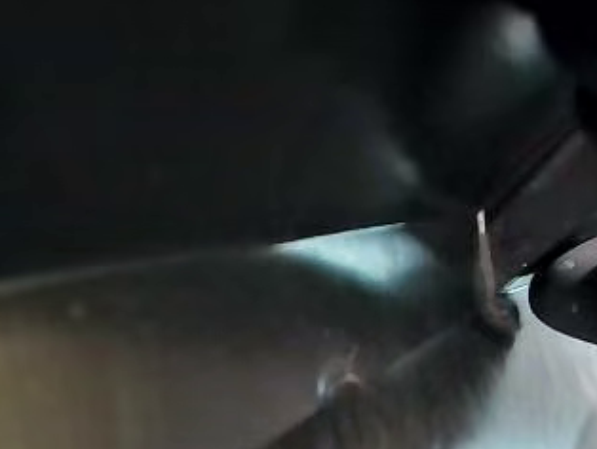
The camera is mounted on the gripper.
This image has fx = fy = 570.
- How far from the camera would you say the point at column 472, row 396 is?
- approx. 4 inches
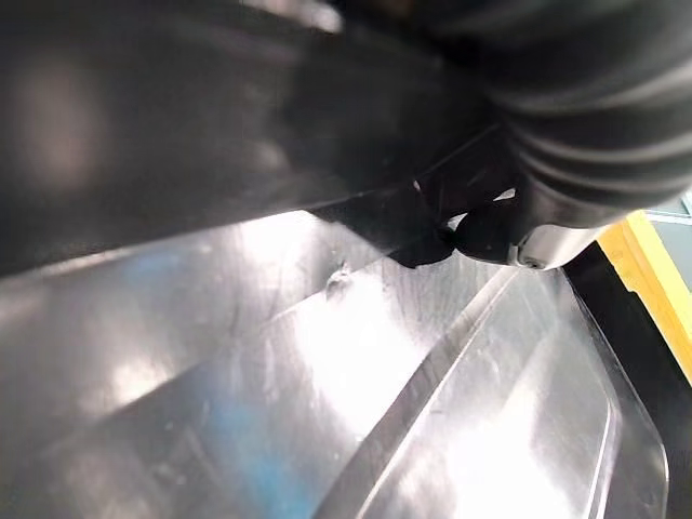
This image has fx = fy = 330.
- How far from the camera would you say the point at column 50, row 355 is?
- approx. 2 inches
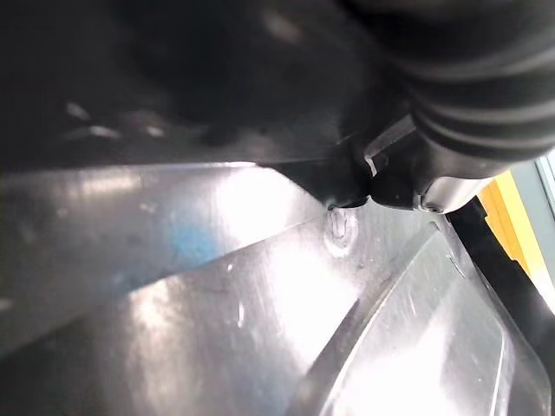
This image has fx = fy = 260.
- How far from the camera would you say the point at column 375, row 301 is?
- approx. 4 inches
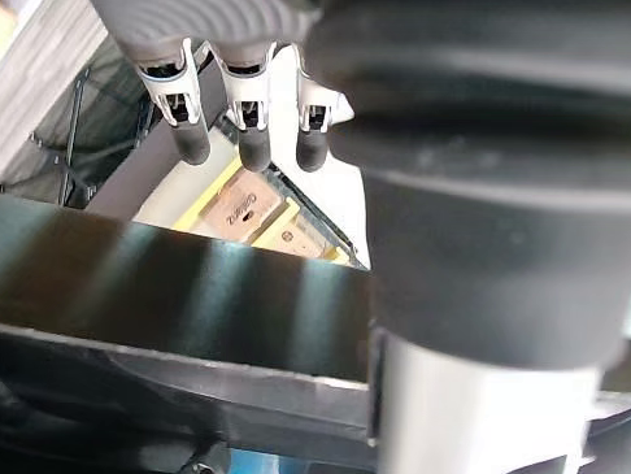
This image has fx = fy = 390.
- How far from the camera would you say the point at column 20, row 240 is?
- approx. 5 inches
